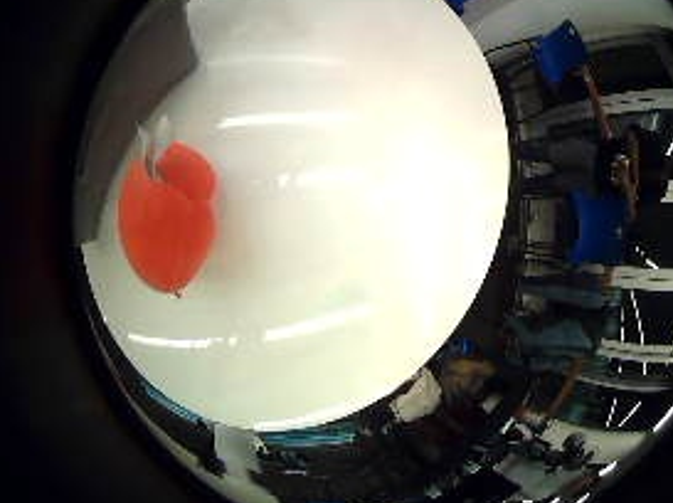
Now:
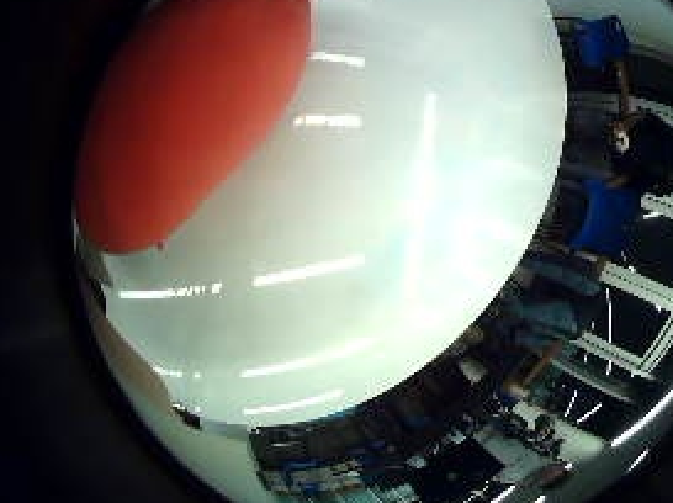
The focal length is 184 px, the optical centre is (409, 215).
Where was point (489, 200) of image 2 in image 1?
[411, 256]
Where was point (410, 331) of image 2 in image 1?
[365, 355]
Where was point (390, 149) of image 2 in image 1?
[321, 241]
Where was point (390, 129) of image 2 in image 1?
[319, 231]
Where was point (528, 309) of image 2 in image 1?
[538, 335]
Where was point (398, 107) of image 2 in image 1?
[321, 217]
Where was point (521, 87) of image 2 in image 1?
[432, 159]
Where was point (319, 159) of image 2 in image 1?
[284, 252]
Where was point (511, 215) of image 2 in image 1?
[445, 261]
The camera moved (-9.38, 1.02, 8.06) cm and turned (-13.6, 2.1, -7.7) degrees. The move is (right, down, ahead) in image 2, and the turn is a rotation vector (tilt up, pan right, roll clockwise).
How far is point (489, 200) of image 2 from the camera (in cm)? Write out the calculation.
Match in image 1: (411, 256)
Lens distortion: small
Corrected for the turn = (411, 256) rotated by (13.6, -2.1, 7.7) degrees = (402, 211)
Parallax in x = 402 - 489 = -87 px
Pixels from centre = 402 - 409 = -7 px
Depth = (focal length · move right - pixels from centre · move ahead) / parallax = (184 · (-9.38) - (-7) · 8.06) / (-87) = (-1725.92 - (-56.42)) / (-87) = -1669.5 / (-87) = 19.2 cm
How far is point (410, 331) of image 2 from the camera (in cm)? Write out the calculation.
Match in image 1: (365, 355)
Lens distortion: too large to triangulate
Depth ≈ 17.4 cm
